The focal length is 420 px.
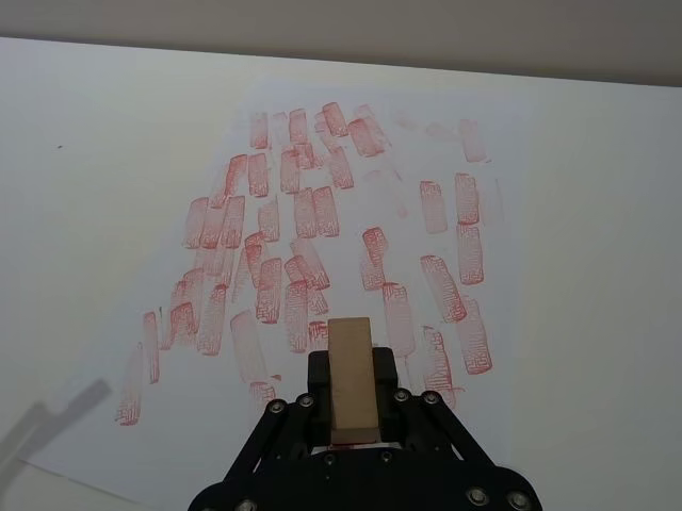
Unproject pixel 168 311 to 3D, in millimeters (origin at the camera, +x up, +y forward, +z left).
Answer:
(-31, 231, 93)

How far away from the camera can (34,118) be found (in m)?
0.34

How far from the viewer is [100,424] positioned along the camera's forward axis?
199 mm

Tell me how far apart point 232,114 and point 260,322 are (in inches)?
7.11

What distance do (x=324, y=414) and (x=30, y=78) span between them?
0.42 meters

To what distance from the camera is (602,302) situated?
20.9 centimetres

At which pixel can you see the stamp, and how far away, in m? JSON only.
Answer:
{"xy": [350, 374], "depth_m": 0.160}

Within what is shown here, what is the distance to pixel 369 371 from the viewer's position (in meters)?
0.16

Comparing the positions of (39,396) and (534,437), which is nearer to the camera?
(534,437)

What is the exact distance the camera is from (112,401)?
0.670 feet

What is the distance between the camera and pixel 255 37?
14.28 inches

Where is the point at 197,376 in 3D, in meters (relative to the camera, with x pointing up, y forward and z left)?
(-0.060, 0.208, 0.070)

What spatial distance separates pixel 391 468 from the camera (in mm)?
107

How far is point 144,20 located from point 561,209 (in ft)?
1.27

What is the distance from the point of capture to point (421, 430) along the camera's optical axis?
0.14m

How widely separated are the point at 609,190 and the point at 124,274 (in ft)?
0.96

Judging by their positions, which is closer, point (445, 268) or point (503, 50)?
point (445, 268)

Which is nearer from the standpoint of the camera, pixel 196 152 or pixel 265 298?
pixel 265 298
